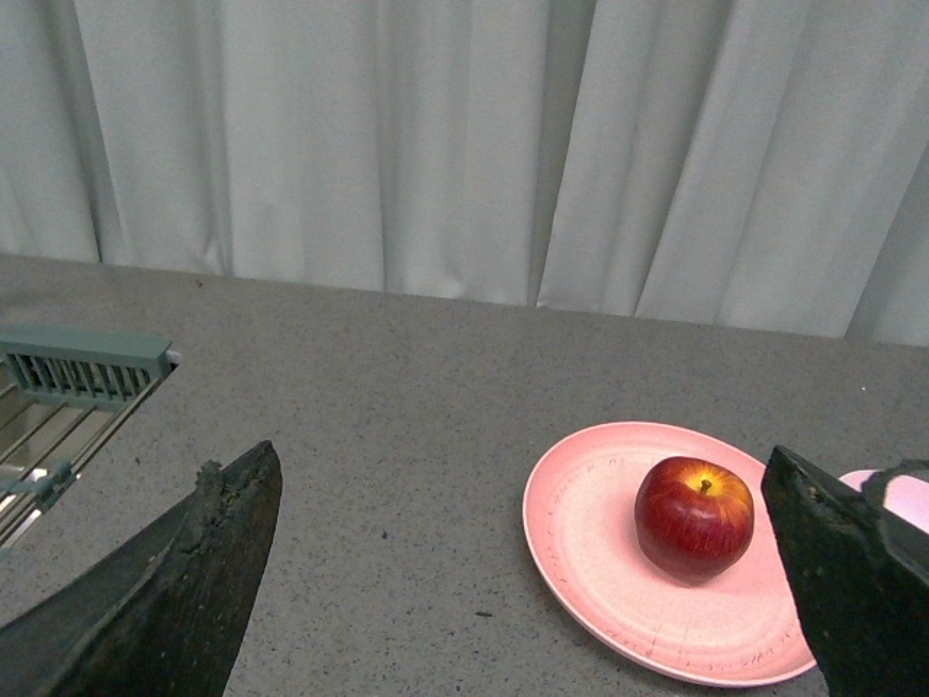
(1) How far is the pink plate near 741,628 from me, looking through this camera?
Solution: 38.5 centimeters
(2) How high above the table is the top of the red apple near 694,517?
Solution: 7.9 centimeters
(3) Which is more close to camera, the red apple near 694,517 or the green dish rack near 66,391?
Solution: The red apple
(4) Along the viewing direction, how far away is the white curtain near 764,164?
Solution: 63.4 centimeters
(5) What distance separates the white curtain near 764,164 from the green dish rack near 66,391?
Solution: 82.2 centimeters
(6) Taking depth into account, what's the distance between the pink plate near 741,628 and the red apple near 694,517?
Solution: 8.6 centimeters
